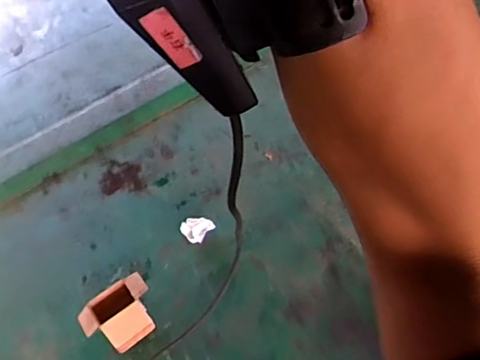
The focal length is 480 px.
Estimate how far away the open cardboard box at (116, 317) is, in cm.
152.4
